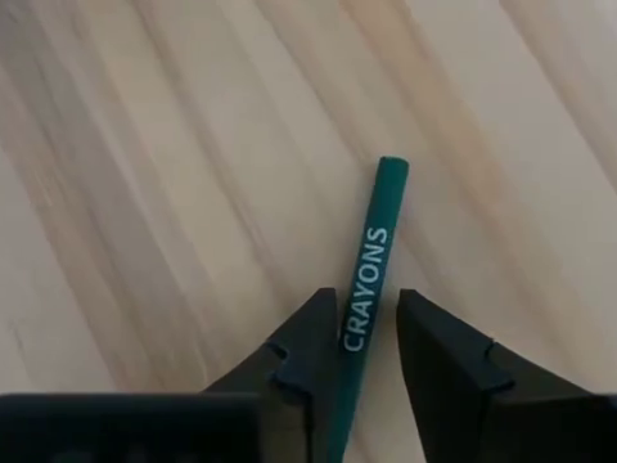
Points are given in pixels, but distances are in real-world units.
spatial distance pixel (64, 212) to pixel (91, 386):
0.045 meters.
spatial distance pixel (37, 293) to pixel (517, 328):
0.123 meters.
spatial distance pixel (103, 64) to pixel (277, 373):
0.095 meters.
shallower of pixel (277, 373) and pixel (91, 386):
Pixel (277, 373).
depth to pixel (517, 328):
0.101 meters.
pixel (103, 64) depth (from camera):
0.112 meters.
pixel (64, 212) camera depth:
0.111 meters.
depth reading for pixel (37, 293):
0.111 meters.
